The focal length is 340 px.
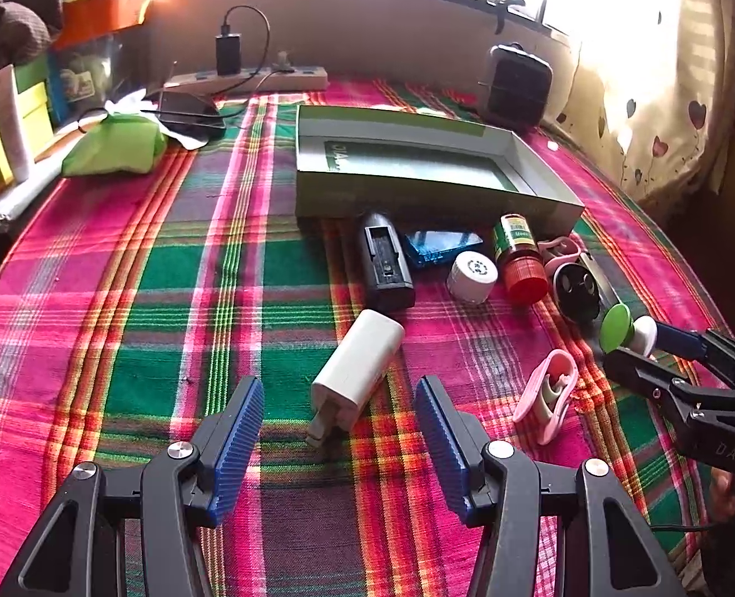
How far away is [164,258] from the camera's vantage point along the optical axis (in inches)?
7.20

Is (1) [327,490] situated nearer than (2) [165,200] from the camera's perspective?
Yes

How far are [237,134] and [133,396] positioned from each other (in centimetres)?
28.3

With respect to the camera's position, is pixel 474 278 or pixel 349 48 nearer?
pixel 474 278

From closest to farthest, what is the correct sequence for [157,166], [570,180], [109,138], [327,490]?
[327,490], [109,138], [157,166], [570,180]

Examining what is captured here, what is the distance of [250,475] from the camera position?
116 millimetres

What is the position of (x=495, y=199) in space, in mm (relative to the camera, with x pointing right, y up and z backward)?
(95, 72, -232)

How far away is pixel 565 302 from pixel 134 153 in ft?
1.14

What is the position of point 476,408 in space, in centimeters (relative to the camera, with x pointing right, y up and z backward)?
(5.2, -5.2, -15.2)

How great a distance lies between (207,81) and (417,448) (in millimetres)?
528

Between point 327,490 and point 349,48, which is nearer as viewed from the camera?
point 327,490

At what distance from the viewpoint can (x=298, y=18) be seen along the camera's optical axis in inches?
18.58

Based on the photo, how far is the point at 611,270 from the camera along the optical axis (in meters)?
0.25

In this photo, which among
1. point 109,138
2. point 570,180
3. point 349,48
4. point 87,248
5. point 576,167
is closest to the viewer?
point 87,248

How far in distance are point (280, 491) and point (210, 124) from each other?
0.33m

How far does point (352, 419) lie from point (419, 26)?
69.6 cm

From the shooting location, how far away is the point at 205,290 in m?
0.17

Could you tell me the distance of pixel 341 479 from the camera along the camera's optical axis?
0.12 metres

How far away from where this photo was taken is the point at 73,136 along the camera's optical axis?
300 millimetres

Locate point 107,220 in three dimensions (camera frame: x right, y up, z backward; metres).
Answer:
(-0.193, 0.058, -0.197)

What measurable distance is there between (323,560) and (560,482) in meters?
0.09

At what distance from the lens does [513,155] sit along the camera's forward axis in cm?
34.2

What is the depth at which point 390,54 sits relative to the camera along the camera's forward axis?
1.786 ft
